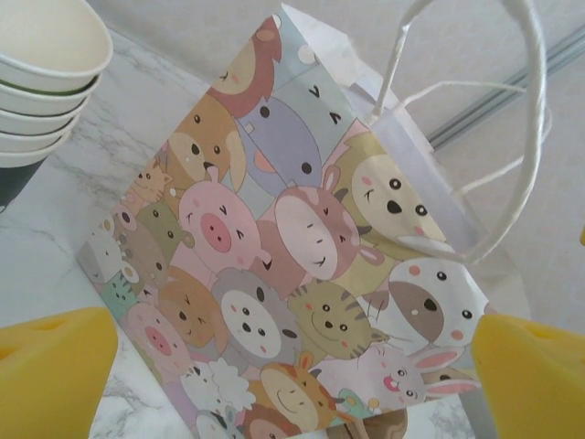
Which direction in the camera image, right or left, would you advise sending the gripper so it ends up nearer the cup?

left

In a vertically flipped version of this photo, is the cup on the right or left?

left

